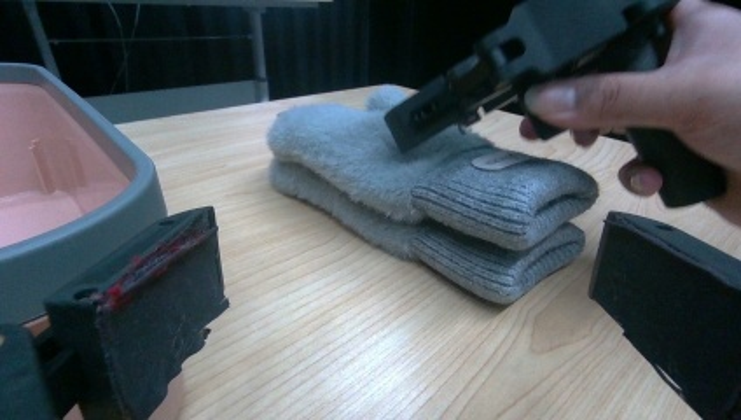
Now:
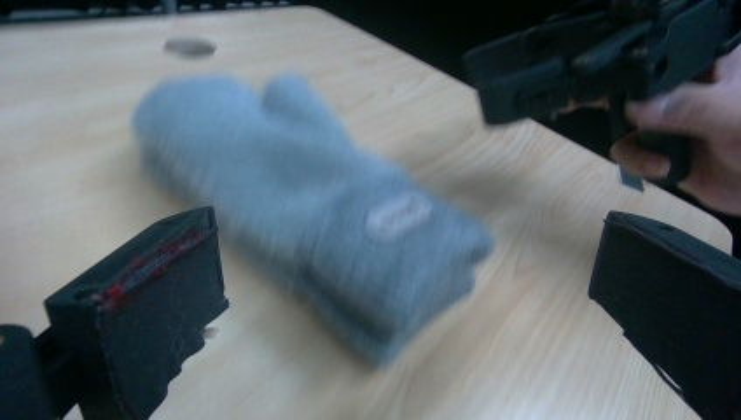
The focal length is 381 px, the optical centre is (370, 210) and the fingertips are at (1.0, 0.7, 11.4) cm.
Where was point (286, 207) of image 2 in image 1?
[401, 170]
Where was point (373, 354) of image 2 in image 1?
[495, 282]
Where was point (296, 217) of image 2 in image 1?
[409, 175]
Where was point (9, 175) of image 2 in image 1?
[175, 195]
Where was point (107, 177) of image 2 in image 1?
[246, 189]
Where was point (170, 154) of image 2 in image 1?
[301, 147]
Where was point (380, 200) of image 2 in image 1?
[481, 154]
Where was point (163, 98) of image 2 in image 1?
[292, 114]
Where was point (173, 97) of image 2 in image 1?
[299, 112]
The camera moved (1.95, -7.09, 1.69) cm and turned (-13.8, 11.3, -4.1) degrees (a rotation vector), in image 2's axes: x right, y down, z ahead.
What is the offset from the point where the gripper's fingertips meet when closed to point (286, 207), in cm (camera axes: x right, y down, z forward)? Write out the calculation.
Same point in image 1: (401, 170)
Lens distortion: small
With the camera's turn undone = (401, 170) rotated by (13.8, -11.3, 4.1) degrees = (331, 72)
Parallax in y = 72 − 207 = -135 px
Pixels from centre = 72 − 210 = -138 px
Depth = (focal length × move down − pixels from centre × move ahead) / parallax = (381 × (-7.09) − (-138) × 1.69) / (-135) = (-2701.29 − (-233.22)) / (-135) = -2468.07 / (-135) = 18.3 cm
Right of the camera = (x − centre x) × depth / focal length = (286 − 370) × 18.3 / 381 = -4.0 cm
Down from the camera = (y − centre y) × depth / focal length = (207 − 210) × 18.3 / 381 = -0.1 cm
From the fingertips = (right, down, depth) − fingertips = (-4.0, -0.1, 18.3) − (1.0, 0.7, 11.4) = (-5.0, -0.8, 6.9) cm
Between the fingers? no
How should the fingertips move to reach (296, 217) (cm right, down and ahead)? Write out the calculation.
Same point in image 1: (409, 175)
Lens distortion: small
With the camera's turn undone = (409, 175) rotated by (13.8, -11.3, 4.1) degrees = (339, 79)
Parallax in y = 79 − 217 = -138 px
Pixels from centre = 79 − 210 = -131 px
Depth = (focal length × move down − pixels from centre × move ahead) / parallax = (381 × (-7.09) − (-131) × 1.69) / (-138) = (-2701.29 − (-221.39)) / (-138) = -2479.9 / (-138) = 18.0 cm
Right of the camera = (x − centre x) × depth / focal length = (296 − 370) × 18.0 / 381 = -3.5 cm
Down from the camera = (y − centre y) × depth / focal length = (217 − 210) × 18.0 / 381 = 0.3 cm
From the fingertips = (right, down, depth) − fingertips = (-3.5, 0.3, 18.0) − (1.0, 0.7, 11.4) = (-4.5, -0.4, 6.6) cm
Between the fingers? no
